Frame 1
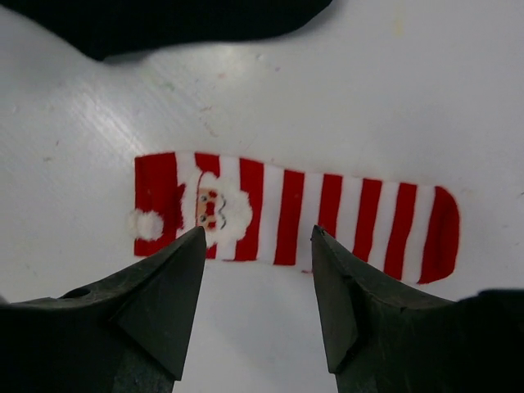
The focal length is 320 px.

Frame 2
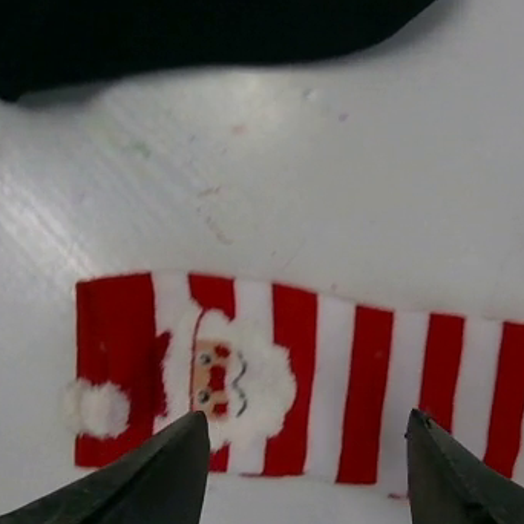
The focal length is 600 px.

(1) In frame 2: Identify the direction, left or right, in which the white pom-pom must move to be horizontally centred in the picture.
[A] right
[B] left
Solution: [A] right
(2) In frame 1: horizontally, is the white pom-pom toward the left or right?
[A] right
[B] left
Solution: [B] left
